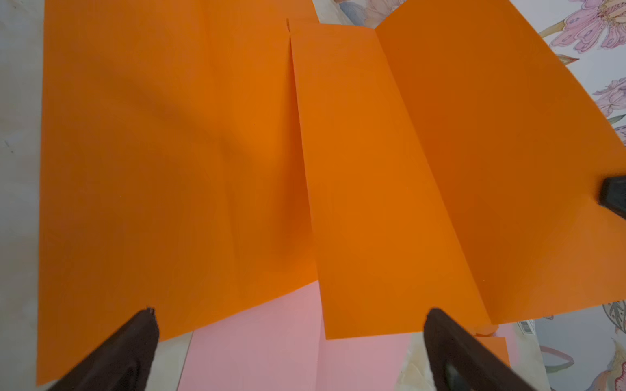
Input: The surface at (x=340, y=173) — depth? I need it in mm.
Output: Approx. 212 mm
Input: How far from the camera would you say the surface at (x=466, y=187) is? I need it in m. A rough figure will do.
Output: Approx. 0.22 m
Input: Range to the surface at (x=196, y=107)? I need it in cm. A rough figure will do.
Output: Approx. 19 cm
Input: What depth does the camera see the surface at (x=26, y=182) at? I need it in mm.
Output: Approx. 120 mm
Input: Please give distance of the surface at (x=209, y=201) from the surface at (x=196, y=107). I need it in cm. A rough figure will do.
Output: Approx. 7 cm
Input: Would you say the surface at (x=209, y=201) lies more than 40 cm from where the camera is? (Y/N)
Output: N
